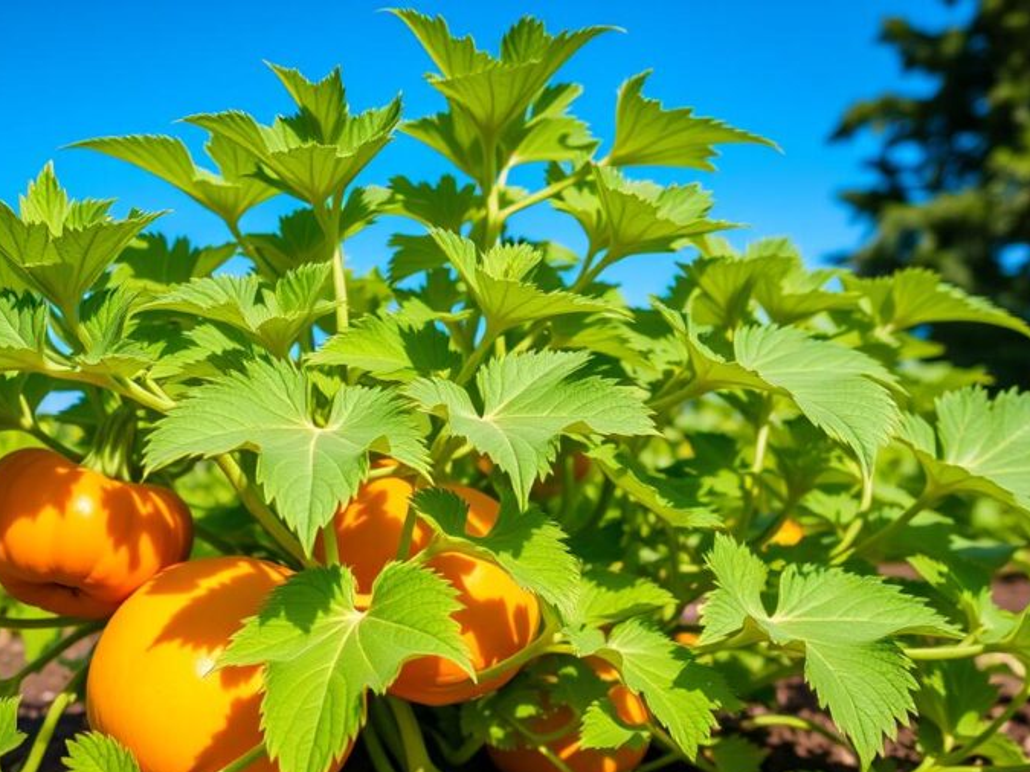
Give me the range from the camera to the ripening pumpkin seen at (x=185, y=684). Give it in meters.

0.976 meters

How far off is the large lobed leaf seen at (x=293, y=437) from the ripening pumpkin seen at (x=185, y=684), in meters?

0.268 meters

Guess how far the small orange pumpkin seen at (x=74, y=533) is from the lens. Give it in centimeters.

105.0 centimeters

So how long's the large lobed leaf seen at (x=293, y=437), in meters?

0.198 meters

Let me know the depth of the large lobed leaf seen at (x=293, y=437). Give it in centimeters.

85.2 centimeters

